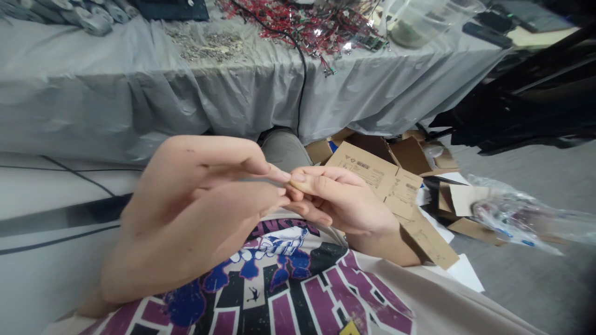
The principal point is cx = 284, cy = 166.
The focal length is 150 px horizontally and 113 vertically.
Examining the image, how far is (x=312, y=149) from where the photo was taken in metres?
0.817

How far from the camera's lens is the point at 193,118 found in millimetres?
387

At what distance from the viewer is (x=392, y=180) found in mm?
783

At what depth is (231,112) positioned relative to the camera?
397 millimetres

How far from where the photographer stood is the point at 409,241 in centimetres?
65.1

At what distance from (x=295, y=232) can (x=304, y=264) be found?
0.067 metres

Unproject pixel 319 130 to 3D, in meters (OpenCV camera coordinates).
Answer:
(0.149, -0.205, 0.629)

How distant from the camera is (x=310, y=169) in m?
0.153

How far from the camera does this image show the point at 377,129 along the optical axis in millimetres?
835

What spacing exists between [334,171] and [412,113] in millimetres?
826

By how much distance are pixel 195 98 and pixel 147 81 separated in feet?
0.339

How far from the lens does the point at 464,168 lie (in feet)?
4.422

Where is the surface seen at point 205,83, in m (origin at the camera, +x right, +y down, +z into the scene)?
(-0.153, -0.211, 0.282)

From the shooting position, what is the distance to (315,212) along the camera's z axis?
0.141 meters

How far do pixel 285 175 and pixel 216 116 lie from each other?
395mm

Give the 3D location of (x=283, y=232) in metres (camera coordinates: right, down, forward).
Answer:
(-0.002, 0.145, 0.243)

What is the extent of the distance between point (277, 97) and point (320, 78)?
0.370 ft
